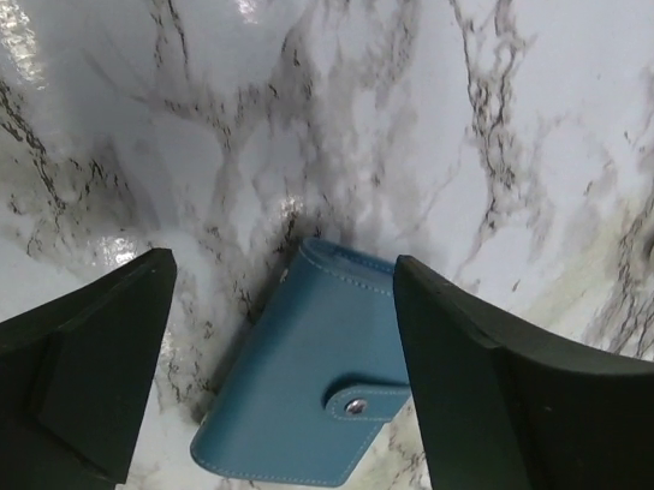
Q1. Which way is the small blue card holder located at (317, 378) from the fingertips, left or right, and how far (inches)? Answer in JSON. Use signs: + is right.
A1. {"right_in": 0.5}

